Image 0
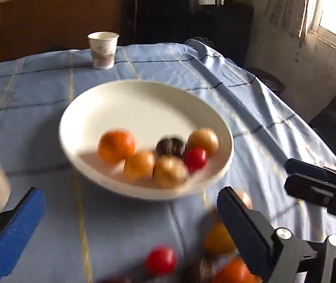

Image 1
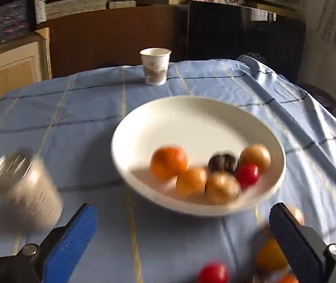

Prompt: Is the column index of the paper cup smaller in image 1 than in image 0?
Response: no

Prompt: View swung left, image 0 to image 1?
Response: yes

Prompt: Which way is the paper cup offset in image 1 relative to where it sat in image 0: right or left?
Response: right

